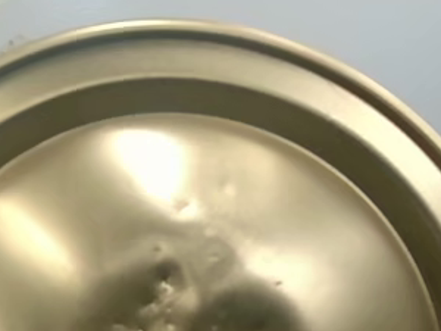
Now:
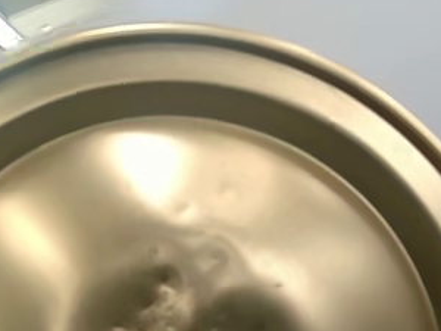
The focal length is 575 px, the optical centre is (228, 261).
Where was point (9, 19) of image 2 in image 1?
out of view
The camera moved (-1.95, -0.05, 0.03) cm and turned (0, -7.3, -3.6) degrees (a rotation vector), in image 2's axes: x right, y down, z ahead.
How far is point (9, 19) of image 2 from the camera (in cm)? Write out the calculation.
Match in image 1: out of view, so can't triangulate
Depth ≈ 294.4 cm
